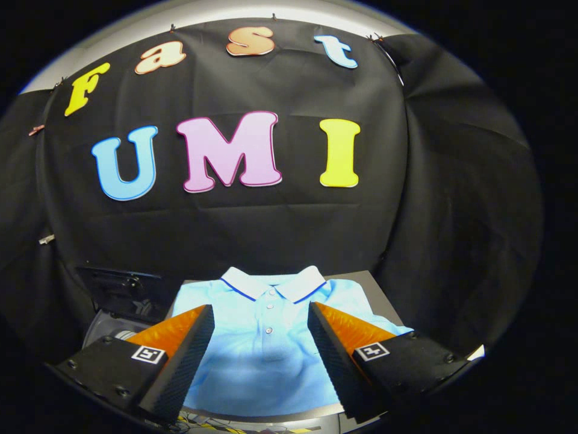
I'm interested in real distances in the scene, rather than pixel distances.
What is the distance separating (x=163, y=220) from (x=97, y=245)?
44.1 centimetres

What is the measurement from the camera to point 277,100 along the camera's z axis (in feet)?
1.949

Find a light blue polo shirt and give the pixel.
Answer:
[265,349]

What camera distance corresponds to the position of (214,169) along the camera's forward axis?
25.36 inches

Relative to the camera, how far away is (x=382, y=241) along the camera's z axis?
893mm

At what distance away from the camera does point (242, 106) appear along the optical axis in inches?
22.80

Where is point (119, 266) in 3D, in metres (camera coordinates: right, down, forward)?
(-0.806, 0.271, 0.661)

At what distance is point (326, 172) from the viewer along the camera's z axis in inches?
28.41

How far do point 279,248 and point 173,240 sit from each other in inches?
17.29

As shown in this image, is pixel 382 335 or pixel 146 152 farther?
pixel 146 152

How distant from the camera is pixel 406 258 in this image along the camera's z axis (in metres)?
0.800

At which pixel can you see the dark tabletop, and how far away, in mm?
[370,289], 324 mm

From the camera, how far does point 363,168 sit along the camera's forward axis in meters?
0.743

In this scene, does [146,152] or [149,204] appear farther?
[149,204]

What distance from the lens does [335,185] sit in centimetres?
74.8

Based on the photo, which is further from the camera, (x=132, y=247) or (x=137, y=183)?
(x=132, y=247)

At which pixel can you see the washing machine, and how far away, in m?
(112, 326), 0.358 m

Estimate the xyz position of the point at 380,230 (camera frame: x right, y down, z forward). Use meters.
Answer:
(0.439, 0.068, 0.866)

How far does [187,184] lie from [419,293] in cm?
112.6

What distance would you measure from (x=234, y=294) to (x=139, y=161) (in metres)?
0.661

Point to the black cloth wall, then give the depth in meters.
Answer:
(244,229), 0.748 meters
